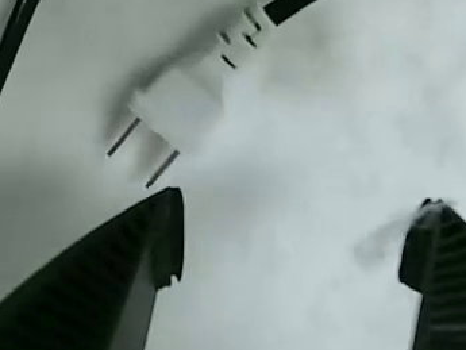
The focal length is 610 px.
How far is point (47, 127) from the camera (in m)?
0.158
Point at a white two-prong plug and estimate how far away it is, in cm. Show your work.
Position in the image: (181, 106)
Opposite edges: (172, 65), (216, 122)
Apparent span = √((216 - 172)² + (122 - 65)²) = 72 px
Actual span ≈ 1.8 cm
Depth = focal length × actual span / apparent span = 610 × 1.8 / 72 = 15.2 cm
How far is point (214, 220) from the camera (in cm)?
16.2
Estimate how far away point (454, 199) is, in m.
0.157
